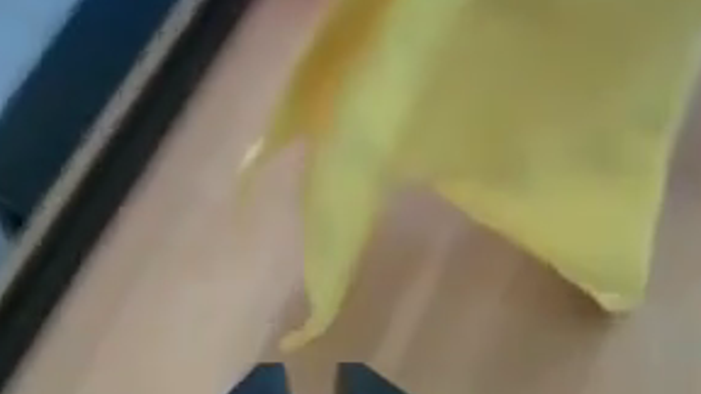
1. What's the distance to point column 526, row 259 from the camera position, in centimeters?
Roughly 40.2 cm from the viewpoint.
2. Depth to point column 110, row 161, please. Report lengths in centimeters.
The depth is 39.3 cm.
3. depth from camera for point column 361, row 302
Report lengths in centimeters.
Roughly 38.5 cm from the viewpoint.
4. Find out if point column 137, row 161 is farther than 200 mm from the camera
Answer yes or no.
Yes
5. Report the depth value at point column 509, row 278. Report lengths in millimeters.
That's 397 mm.
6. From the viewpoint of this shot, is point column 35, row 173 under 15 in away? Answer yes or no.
No
